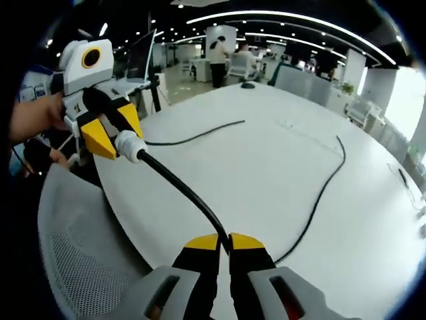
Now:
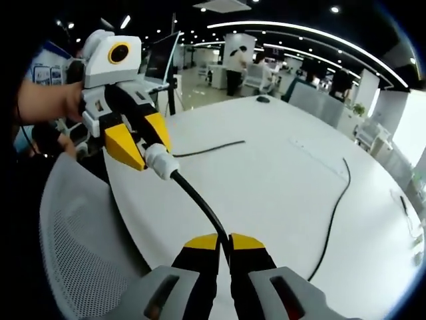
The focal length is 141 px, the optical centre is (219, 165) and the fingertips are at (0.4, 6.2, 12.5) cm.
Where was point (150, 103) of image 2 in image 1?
[124, 96]
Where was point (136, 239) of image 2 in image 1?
[134, 240]
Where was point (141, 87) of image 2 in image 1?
[116, 84]
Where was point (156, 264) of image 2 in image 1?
[155, 263]
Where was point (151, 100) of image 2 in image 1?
[126, 94]
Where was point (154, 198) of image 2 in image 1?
[146, 195]
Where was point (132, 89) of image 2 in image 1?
[108, 88]
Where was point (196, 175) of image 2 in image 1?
[183, 164]
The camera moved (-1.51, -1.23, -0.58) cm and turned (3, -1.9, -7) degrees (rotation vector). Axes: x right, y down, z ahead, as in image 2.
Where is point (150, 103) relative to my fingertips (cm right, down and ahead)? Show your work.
In image 1: (124, 96)
Lens distortion: too large to triangulate
Estimated depth ≈ 13.7 cm
Right of the camera ≈ -7.9 cm
Down from the camera ≈ -7.2 cm
Offset = (right, down, depth) - fingertips = (-7.9, -7.2, 13.7) - (0.4, 6.2, 12.5) = (-8.3, -13.4, 1.2) cm
Between the fingers? no
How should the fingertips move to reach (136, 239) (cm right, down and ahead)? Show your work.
In image 1: (134, 240)
Lens distortion: too large to triangulate
Estimated depth ≈ 20.8 cm
Right of the camera ≈ -15.8 cm
Down from the camera ≈ 14.1 cm
Offset = (right, down, depth) - fingertips = (-15.8, 14.1, 20.8) - (0.4, 6.2, 12.5) = (-16.2, 7.9, 8.3) cm
Between the fingers? no
